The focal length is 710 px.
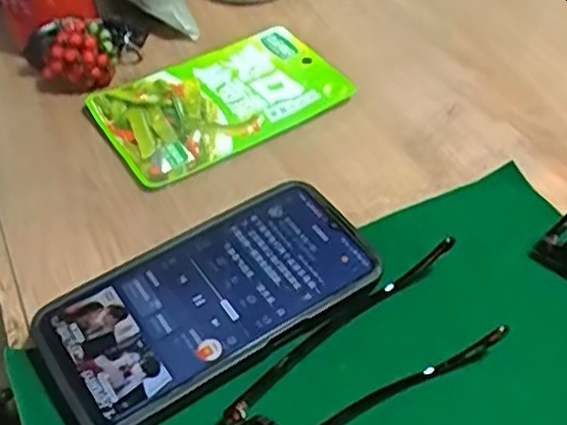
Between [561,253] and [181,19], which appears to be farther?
[181,19]

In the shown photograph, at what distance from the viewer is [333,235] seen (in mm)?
380

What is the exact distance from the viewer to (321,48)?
528 mm

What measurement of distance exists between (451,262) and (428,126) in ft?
0.388

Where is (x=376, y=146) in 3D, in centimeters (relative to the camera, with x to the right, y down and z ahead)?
(5.9, -4.2, 45.3)

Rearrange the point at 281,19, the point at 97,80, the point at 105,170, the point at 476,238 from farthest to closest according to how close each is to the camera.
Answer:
the point at 281,19, the point at 97,80, the point at 105,170, the point at 476,238

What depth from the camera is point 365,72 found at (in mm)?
506

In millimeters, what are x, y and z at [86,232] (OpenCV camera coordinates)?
(-114, 12, 408)

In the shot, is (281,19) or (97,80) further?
(281,19)

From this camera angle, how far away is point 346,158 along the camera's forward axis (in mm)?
444

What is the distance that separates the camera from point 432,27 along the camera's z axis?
21.83 inches

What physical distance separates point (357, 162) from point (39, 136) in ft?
0.706

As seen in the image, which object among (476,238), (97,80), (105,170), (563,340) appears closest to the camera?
(563,340)

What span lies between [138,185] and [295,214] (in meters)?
0.104

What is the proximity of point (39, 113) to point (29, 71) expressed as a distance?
0.058 metres

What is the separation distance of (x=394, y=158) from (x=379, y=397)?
0.171 m

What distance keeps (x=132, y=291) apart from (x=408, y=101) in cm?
23.4

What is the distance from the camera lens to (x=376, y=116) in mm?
470

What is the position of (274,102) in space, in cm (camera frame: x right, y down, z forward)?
(-0.6, -7.3, 47.5)

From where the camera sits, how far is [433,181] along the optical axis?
0.431 m

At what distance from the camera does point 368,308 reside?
1.167ft

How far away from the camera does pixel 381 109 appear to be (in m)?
0.475

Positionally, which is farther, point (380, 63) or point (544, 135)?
point (380, 63)
